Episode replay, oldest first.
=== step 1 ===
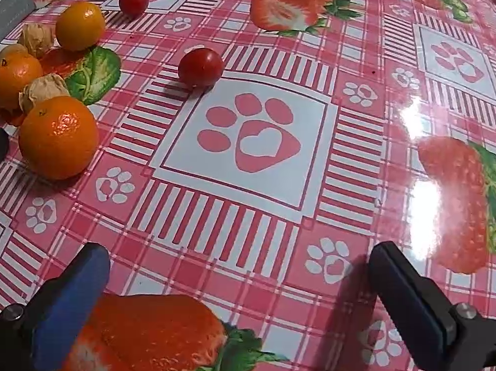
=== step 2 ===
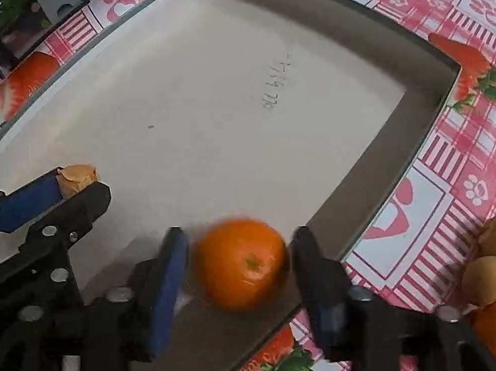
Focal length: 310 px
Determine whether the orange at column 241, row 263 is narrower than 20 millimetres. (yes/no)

No

